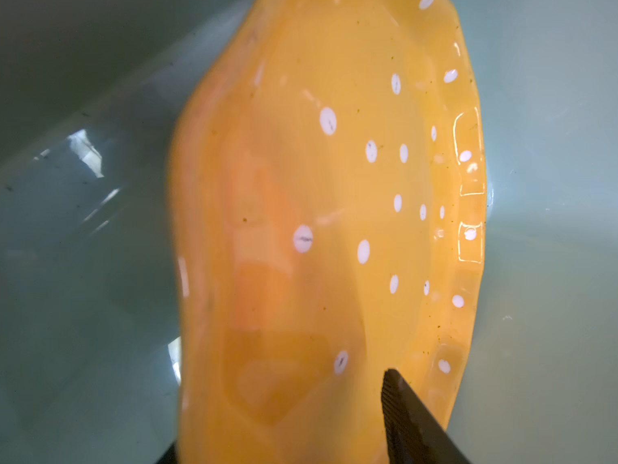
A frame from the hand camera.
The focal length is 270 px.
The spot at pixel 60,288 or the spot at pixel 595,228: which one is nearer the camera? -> spot at pixel 60,288
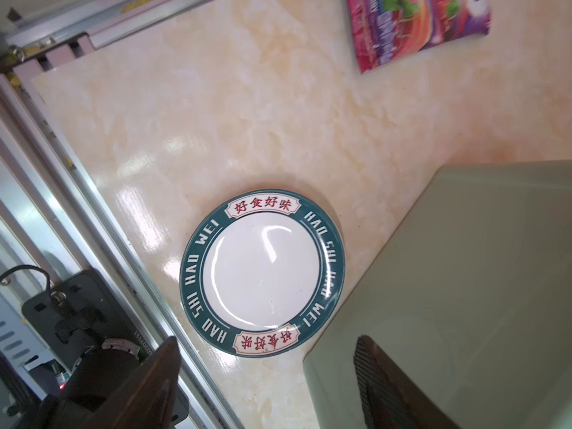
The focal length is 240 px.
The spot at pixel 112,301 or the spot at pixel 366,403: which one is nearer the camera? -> spot at pixel 366,403
